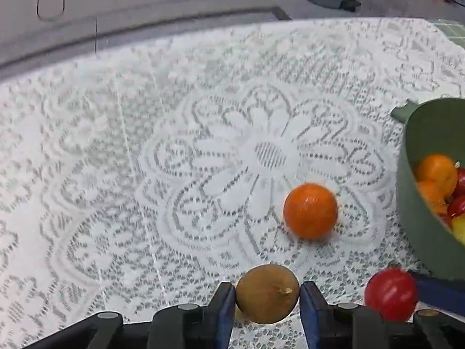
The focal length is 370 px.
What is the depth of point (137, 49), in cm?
46.1
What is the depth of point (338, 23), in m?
0.55
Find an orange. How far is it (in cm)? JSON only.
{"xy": [310, 211], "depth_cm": 27.9}
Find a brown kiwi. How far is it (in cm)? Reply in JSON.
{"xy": [268, 294], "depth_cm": 14.4}
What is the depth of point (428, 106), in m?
0.30
